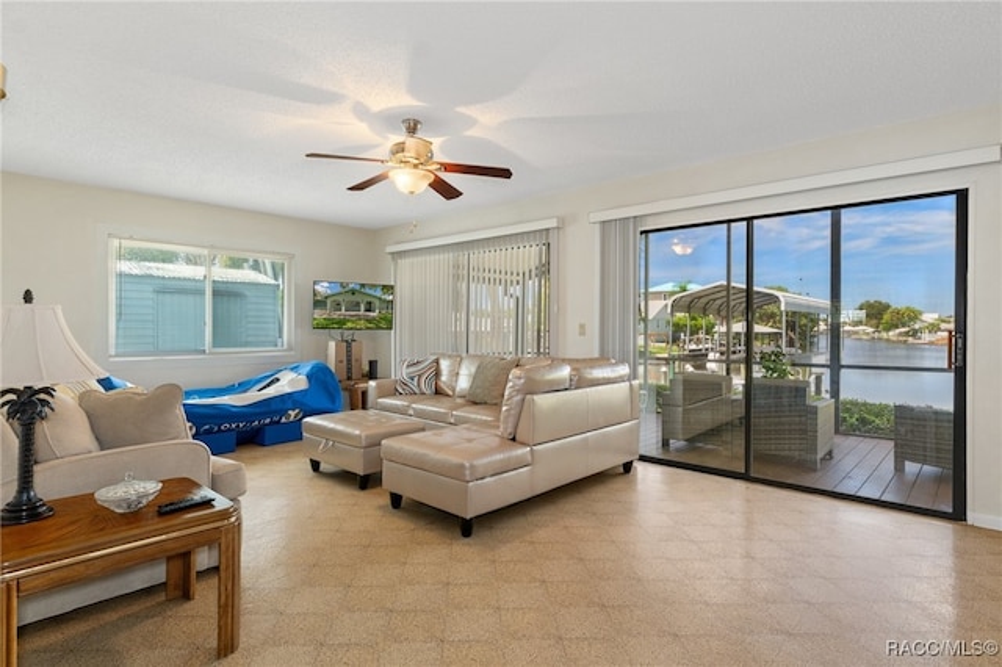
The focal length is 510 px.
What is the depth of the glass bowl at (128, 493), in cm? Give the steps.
Edges: (105, 508), (158, 480)
Actual size ~ 20.4 cm
Size in the image = sqrt((158 - 105)**2 + (508 - 480)**2) = 60 px
Depth = focal length * actual size / size in the image = 510 * 20.4 / 60 = 173.4 cm
